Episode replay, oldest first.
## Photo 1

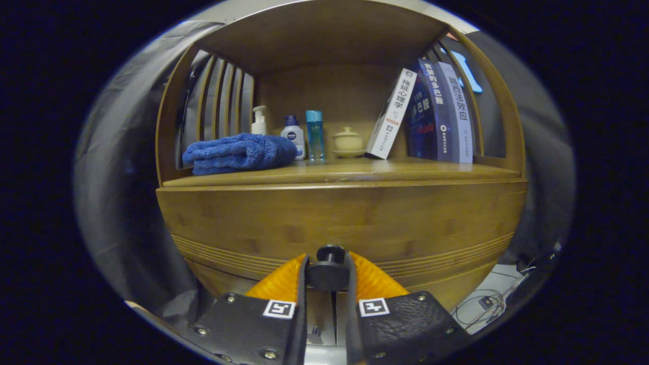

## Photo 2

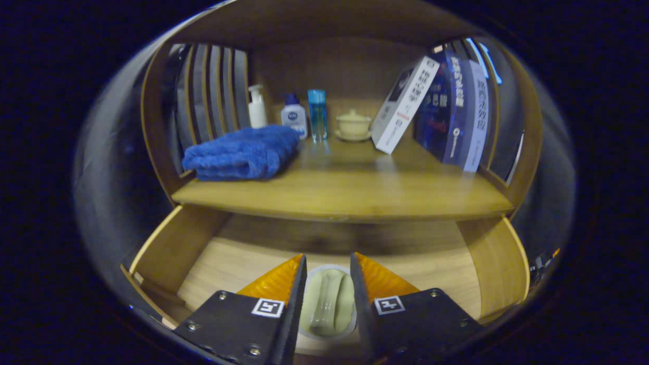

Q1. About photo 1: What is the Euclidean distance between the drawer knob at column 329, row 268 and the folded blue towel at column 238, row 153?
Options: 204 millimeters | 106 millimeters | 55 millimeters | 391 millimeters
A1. 204 millimeters

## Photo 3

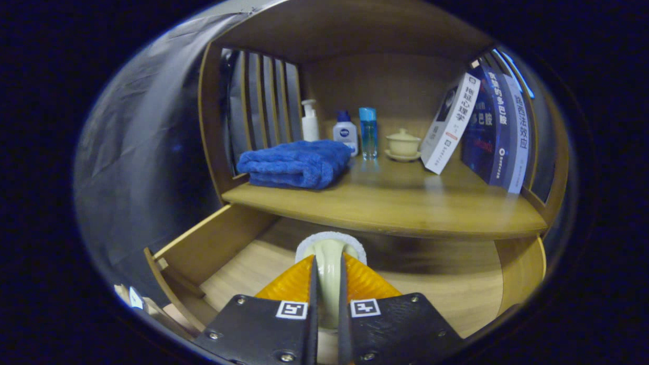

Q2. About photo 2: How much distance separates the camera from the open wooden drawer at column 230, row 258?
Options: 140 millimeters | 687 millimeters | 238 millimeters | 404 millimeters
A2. 238 millimeters

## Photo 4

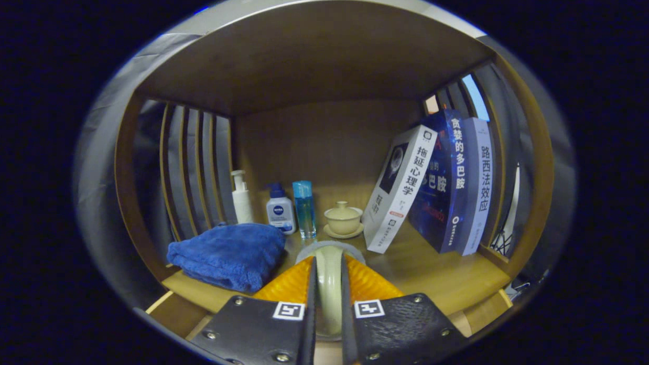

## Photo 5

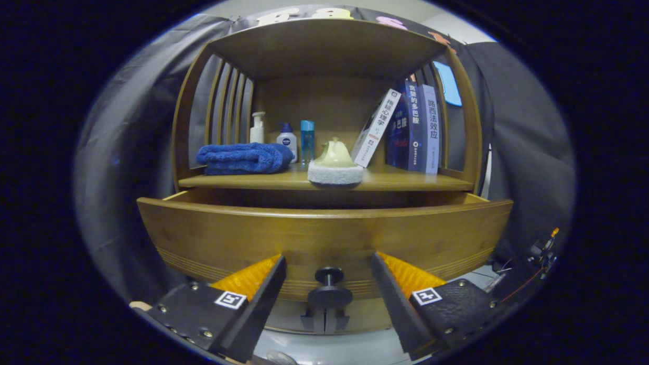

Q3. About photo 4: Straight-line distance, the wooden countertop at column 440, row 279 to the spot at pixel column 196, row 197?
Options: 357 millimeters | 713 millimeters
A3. 713 millimeters

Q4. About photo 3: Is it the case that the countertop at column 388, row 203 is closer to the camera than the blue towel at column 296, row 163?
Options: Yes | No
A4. Yes

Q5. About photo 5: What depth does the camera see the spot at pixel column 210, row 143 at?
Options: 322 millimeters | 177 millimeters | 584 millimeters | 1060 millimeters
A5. 322 millimeters

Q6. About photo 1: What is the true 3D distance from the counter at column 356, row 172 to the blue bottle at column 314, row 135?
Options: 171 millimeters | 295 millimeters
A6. 295 millimeters

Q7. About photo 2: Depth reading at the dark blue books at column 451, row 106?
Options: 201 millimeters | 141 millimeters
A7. 201 millimeters

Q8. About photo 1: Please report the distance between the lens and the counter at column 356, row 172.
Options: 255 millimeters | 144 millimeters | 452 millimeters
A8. 144 millimeters

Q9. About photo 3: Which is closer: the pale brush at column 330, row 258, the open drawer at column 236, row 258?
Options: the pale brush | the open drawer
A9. the pale brush

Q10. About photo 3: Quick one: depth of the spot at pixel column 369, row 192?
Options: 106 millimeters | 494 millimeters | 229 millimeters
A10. 229 millimeters

